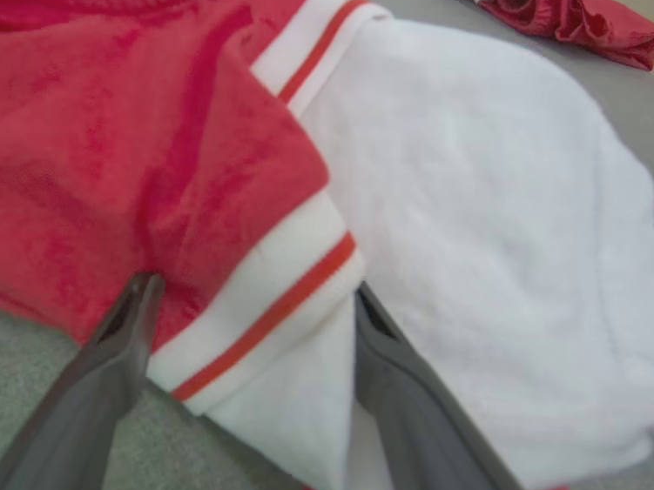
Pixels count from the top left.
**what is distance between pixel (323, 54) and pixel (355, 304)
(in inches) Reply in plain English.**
Roughly 2.6 inches in a straight line.

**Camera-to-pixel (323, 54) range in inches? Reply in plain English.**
4.4 inches.

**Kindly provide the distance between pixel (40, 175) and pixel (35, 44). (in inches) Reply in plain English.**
Just about 1.5 inches.

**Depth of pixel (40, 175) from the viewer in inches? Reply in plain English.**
Roughly 3.4 inches.

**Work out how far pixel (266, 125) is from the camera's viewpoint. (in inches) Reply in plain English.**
Close to 3.7 inches.

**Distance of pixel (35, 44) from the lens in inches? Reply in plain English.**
Around 3.7 inches.

